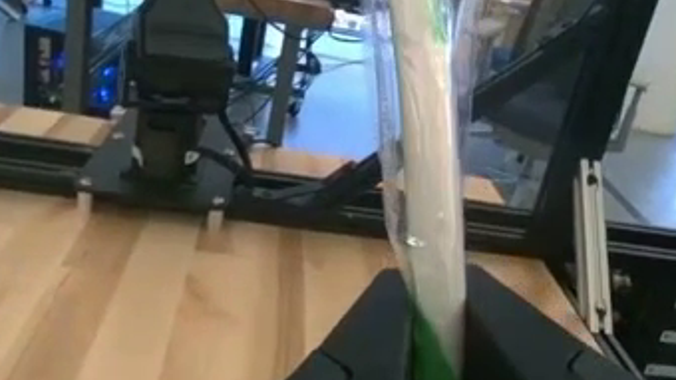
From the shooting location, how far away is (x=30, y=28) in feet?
7.520

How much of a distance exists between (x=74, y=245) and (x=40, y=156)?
132mm

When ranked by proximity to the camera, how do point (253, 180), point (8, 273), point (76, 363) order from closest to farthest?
1. point (76, 363)
2. point (8, 273)
3. point (253, 180)

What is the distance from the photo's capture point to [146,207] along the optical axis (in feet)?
1.829

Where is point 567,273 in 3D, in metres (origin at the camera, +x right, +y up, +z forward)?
(0.211, -0.077, 0.582)

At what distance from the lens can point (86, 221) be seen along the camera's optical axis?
0.526 meters

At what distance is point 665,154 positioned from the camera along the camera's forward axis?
3733 mm

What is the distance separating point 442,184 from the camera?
9.0cm

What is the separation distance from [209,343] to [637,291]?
0.427m

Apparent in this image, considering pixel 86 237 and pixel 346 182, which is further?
pixel 346 182

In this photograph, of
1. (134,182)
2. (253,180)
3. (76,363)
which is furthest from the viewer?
(253,180)

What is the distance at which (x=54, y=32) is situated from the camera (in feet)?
7.522

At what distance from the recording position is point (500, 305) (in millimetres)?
88

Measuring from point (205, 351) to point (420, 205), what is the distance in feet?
1.152

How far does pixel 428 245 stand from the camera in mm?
90

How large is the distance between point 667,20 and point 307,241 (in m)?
4.030

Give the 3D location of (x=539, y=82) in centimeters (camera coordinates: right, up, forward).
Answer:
(17.1, 9.1, 53.3)

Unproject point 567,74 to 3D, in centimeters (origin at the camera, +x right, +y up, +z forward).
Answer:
(20.6, 10.3, 56.2)

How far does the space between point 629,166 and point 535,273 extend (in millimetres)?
3174

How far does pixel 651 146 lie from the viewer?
3.812 meters

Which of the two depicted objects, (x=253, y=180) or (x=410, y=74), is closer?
(x=410, y=74)

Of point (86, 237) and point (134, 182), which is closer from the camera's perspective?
point (86, 237)

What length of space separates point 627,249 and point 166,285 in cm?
43.4
